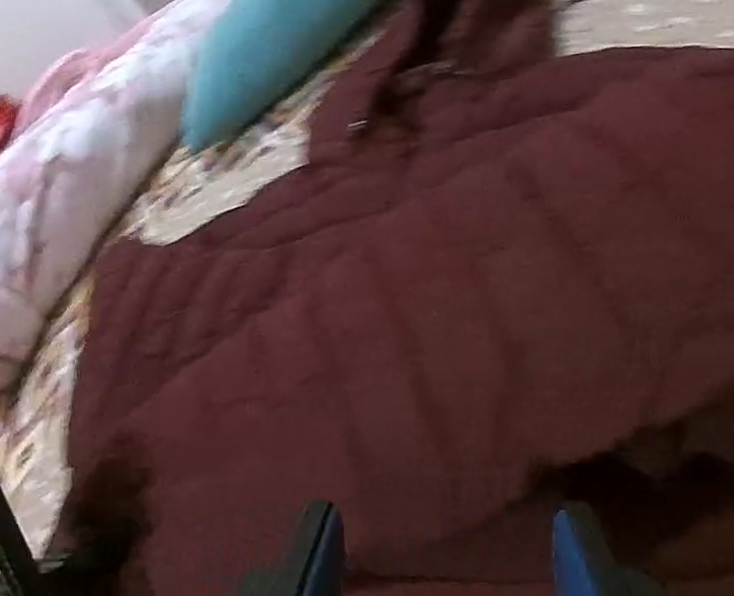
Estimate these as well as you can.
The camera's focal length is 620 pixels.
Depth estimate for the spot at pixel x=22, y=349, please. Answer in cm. 75.3 cm.
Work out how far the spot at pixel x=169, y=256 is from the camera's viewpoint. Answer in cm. About 44.3 cm.
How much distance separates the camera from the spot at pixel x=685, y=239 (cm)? Looks like 17.6 cm.
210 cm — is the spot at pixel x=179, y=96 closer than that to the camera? yes
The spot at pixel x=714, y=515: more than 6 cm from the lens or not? yes
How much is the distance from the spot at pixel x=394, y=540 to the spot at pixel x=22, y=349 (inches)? ~28.5 in
